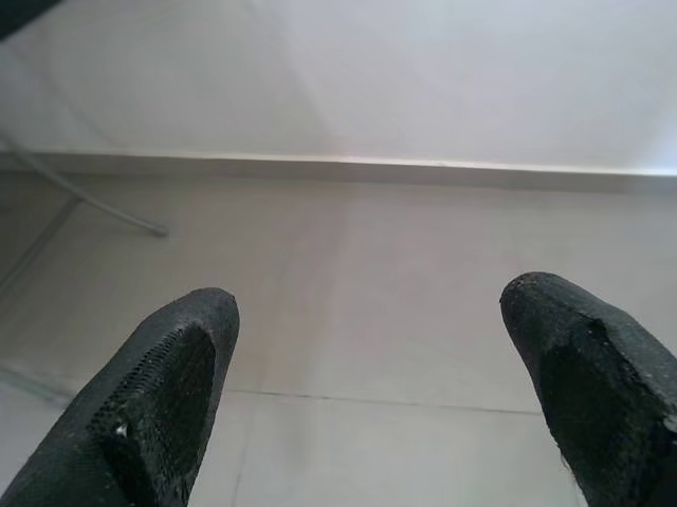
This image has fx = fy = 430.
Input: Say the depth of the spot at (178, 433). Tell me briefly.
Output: That's 2.7 inches.
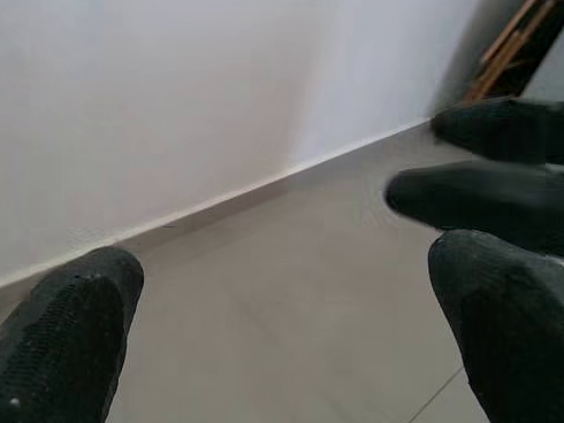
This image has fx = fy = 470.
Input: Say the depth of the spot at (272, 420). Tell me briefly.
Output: That's 32.4 inches.
